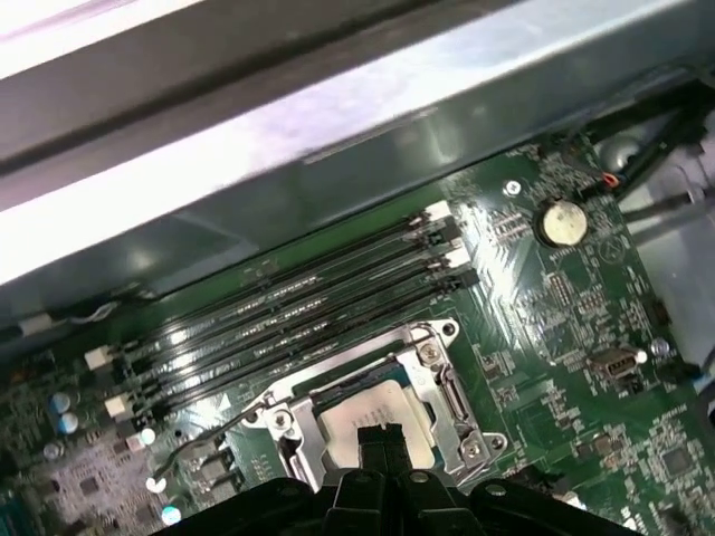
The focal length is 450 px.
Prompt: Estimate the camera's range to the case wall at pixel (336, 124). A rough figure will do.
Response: About 5 cm

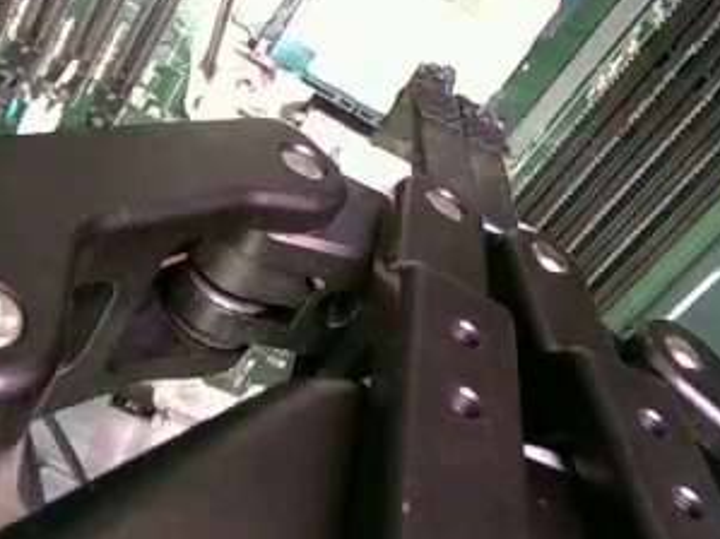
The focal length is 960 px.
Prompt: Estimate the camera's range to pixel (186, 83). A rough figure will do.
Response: About 21 cm

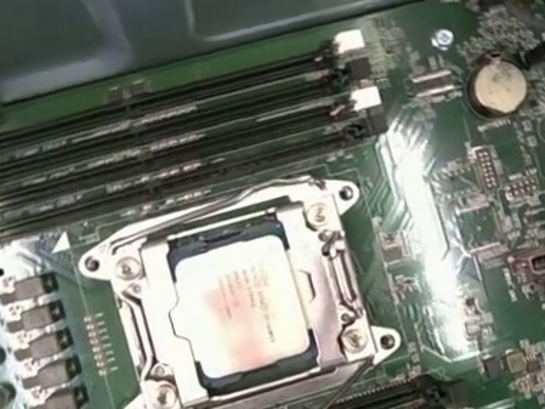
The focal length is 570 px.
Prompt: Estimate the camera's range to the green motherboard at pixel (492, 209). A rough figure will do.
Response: About 21 cm

